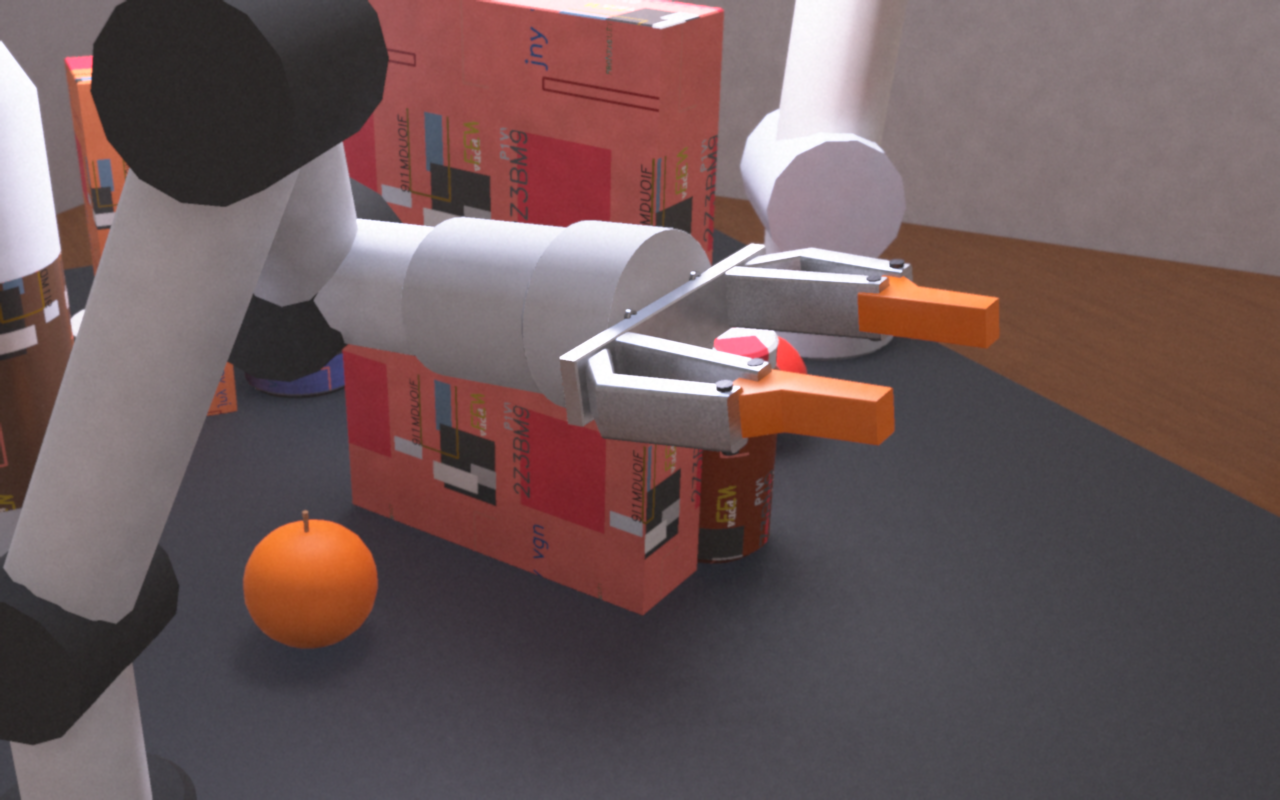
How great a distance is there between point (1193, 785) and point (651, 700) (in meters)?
0.231

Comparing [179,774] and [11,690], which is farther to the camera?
[179,774]

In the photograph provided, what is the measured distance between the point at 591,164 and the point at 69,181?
3846mm

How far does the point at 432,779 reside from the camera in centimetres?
60.0

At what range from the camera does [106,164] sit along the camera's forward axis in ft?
2.664

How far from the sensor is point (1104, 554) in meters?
0.776

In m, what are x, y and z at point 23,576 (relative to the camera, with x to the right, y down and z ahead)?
(-0.195, 0.056, 0.463)

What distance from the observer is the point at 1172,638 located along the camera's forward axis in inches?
27.82

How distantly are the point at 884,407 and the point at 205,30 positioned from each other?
0.191m

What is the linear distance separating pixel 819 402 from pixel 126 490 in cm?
21.7

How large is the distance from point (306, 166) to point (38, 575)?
161 mm

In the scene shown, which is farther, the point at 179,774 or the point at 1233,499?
the point at 1233,499

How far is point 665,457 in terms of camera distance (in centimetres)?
68.9

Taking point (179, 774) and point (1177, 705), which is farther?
point (1177, 705)

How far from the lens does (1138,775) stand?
0.614 metres

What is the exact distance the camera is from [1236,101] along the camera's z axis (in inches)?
147.83

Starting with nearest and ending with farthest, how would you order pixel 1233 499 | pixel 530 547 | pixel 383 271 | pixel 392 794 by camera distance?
pixel 383 271
pixel 392 794
pixel 530 547
pixel 1233 499

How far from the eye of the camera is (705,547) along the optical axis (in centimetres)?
74.7

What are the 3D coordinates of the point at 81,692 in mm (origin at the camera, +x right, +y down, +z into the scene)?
(-177, 93, 464)

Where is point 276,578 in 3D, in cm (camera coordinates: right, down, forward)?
(-16.2, 7.9, 65.1)

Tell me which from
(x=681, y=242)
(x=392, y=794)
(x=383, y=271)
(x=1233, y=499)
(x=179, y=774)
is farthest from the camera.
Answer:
(x=1233, y=499)

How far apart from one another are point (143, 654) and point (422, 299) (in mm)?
310

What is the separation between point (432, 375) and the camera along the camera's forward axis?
73.4 cm
